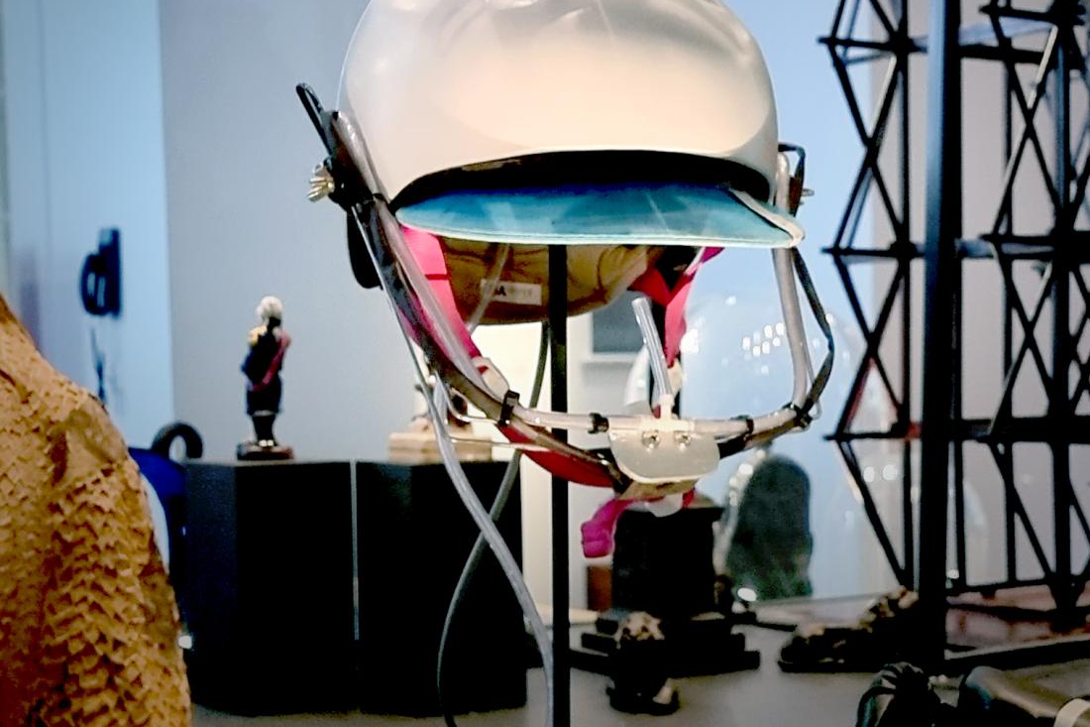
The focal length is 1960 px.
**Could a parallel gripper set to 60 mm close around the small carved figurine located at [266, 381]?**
yes

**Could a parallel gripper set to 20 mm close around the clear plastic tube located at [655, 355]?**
yes

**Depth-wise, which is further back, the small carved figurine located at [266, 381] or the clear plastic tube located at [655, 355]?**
small carved figurine

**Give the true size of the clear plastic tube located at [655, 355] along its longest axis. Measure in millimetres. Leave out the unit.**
62

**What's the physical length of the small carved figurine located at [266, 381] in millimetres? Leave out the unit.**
121

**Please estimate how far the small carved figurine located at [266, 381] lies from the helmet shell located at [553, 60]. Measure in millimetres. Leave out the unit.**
583

